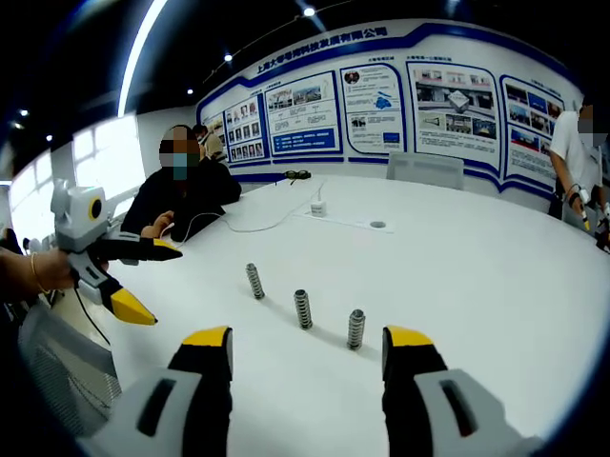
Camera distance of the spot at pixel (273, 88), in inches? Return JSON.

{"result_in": 89.5}

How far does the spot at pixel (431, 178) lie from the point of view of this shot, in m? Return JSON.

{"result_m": 0.858}

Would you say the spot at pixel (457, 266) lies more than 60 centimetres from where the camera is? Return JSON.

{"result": false}

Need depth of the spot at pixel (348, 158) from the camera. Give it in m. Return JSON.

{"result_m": 2.215}

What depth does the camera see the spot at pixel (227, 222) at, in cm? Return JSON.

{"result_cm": 60.2}

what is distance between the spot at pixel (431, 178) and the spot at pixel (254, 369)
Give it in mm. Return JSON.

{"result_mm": 1062}

